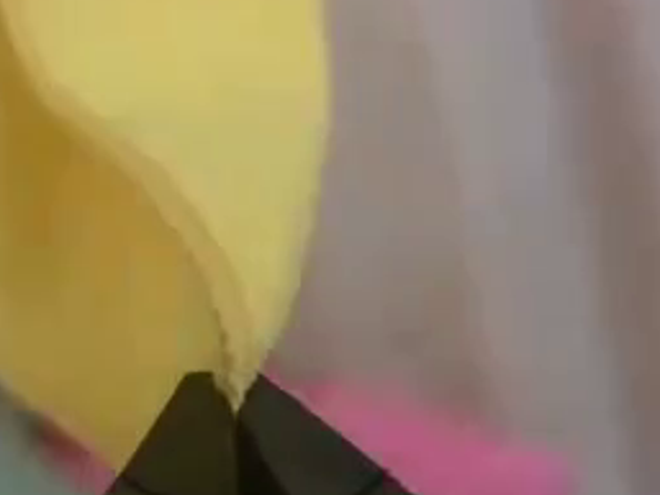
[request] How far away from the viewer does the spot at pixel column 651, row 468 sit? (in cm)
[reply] The camera is 27.9cm from the spot at pixel column 651, row 468.
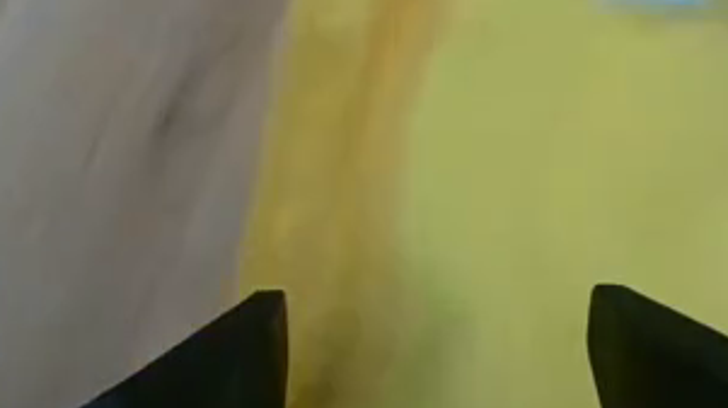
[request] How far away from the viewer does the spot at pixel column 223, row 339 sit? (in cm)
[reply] The camera is 8.7cm from the spot at pixel column 223, row 339.
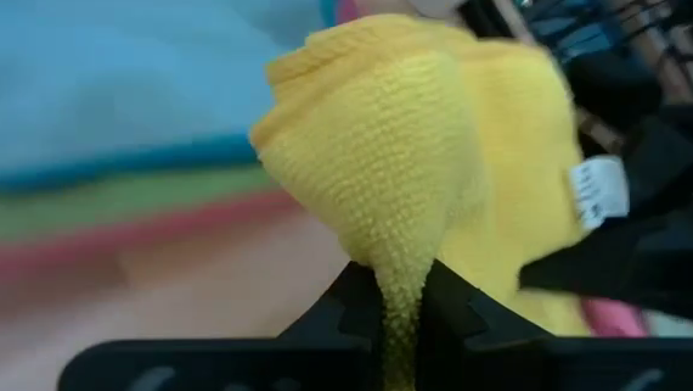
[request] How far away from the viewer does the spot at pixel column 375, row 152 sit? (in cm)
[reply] The camera is 8.3cm from the spot at pixel column 375, row 152.
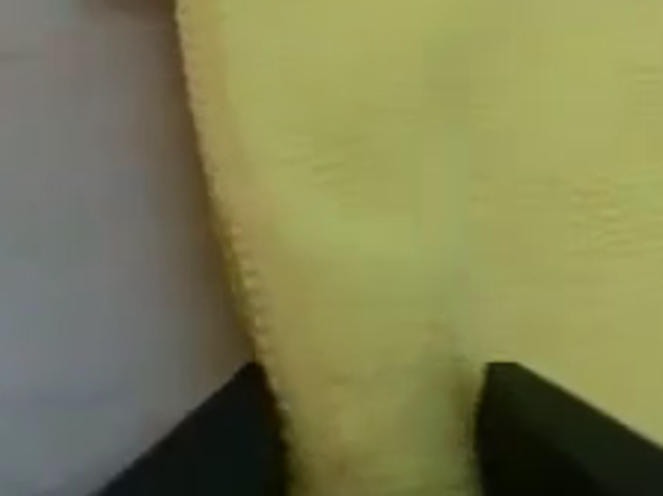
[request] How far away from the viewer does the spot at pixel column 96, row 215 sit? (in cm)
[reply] The camera is 11.1cm from the spot at pixel column 96, row 215.
